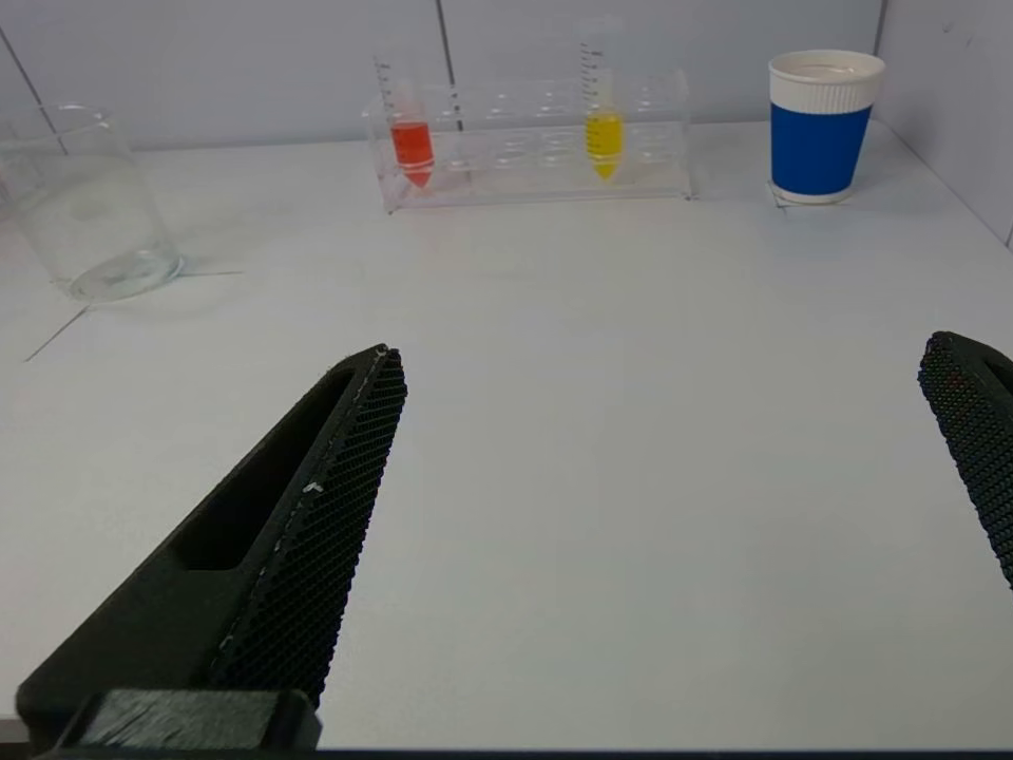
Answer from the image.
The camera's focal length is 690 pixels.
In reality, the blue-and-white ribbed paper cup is 6.2 cm wide.
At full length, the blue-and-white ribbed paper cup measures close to 10.8 cm.
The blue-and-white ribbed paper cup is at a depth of 43.9 cm.
